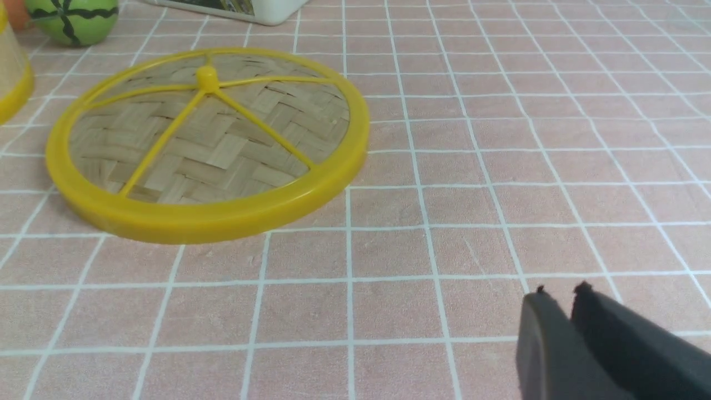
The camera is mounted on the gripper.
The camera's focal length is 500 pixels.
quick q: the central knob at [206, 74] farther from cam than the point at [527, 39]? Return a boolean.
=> false
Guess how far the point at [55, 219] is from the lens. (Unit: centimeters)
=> 31.3 cm
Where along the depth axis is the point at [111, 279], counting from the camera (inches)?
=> 10.9 in
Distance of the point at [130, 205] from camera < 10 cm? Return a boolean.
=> false
